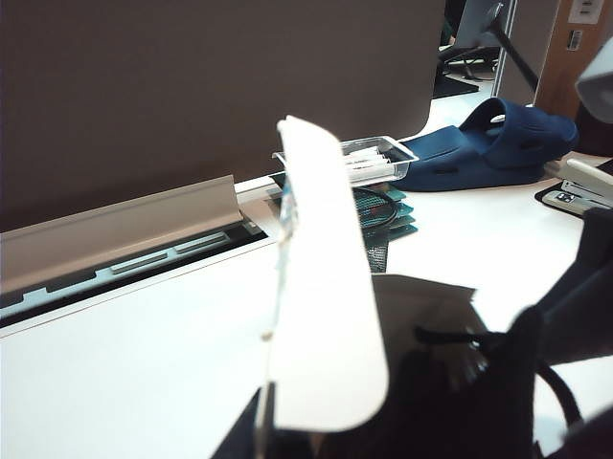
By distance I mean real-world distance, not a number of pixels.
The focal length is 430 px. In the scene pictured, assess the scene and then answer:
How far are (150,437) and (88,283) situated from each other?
0.766 ft

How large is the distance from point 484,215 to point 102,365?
50.2cm

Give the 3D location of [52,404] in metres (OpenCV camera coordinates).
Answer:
(-0.218, 0.144, 0.361)

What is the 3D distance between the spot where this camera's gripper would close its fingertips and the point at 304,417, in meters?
0.029

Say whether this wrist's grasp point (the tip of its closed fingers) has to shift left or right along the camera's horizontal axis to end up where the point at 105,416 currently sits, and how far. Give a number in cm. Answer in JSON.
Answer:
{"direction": "left", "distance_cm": 15.8}

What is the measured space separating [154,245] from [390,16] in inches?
19.21

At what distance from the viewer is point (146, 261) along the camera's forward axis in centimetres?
53.4

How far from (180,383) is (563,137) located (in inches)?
25.09

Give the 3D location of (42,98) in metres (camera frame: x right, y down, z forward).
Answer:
(-0.298, -0.145, 0.478)

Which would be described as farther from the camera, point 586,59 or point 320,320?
point 586,59

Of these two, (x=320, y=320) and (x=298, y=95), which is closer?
(x=320, y=320)

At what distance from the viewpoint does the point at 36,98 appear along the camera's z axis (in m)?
0.475

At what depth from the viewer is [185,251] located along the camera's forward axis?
549 mm

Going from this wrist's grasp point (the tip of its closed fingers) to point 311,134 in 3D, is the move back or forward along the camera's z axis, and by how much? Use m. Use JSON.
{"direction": "forward", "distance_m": 0.058}

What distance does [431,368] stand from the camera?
0.693 feet

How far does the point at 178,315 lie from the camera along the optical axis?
0.450m

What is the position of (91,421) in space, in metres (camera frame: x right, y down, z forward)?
(-0.178, 0.152, 0.347)

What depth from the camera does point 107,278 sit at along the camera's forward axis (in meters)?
0.507

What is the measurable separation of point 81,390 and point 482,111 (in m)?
0.663

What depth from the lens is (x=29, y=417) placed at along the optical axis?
1.149 feet

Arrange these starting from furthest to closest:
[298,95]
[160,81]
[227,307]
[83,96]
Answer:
[298,95]
[160,81]
[83,96]
[227,307]

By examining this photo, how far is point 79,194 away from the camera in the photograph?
0.545 metres

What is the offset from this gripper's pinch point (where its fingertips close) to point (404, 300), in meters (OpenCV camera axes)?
(0.051, -0.006, 0.105)

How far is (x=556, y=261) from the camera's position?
517 mm

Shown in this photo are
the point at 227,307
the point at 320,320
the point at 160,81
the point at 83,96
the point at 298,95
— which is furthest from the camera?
the point at 298,95

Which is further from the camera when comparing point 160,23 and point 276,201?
point 276,201

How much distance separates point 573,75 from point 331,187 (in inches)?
29.54
